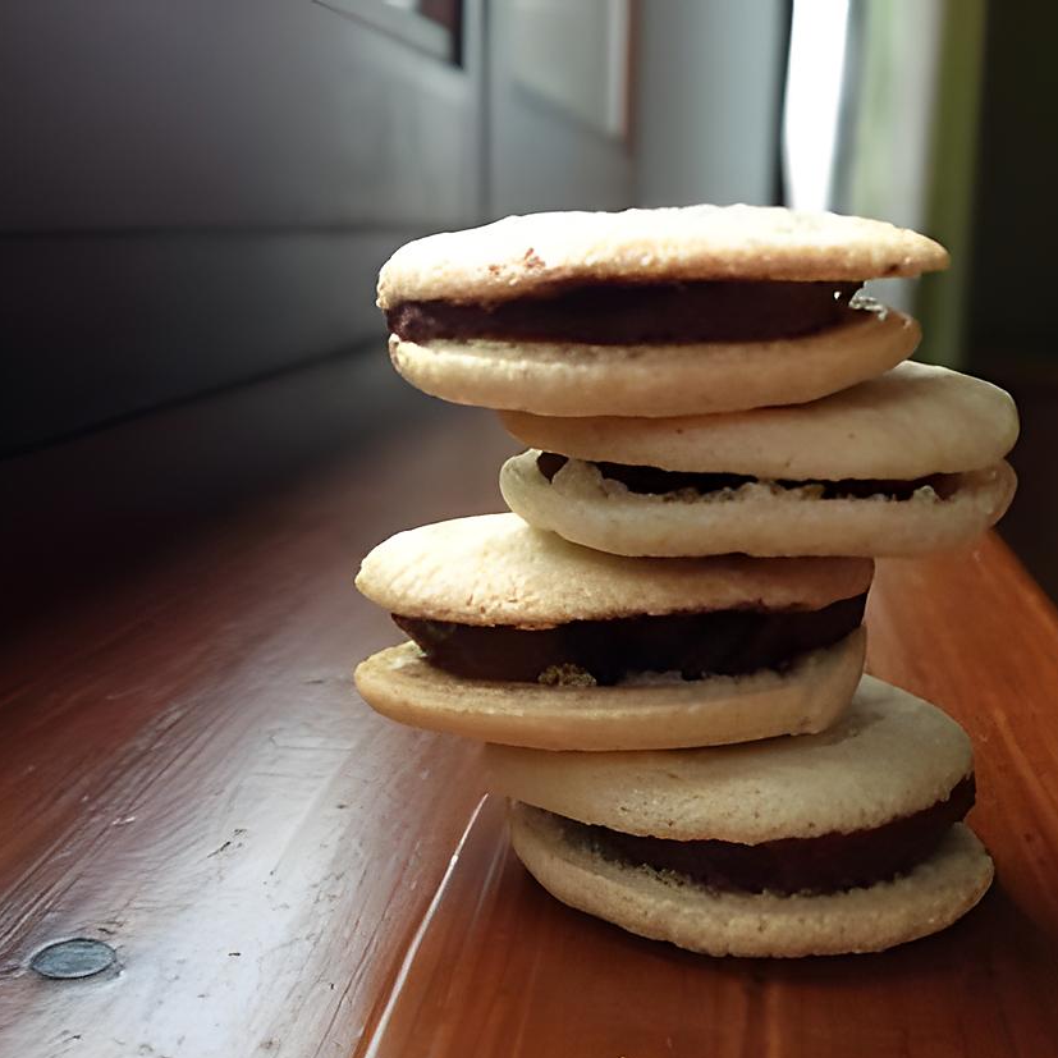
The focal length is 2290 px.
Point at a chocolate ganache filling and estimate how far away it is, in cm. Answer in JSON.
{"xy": [645, 314], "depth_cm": 19.6}
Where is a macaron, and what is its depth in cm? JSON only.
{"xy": [649, 310], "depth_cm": 19.6}
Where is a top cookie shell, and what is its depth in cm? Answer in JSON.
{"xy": [649, 251], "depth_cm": 19.2}
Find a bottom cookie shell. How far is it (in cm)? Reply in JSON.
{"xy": [618, 701], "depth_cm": 20.5}
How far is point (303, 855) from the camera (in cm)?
22.3
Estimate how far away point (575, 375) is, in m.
0.194
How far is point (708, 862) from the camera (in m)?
0.208
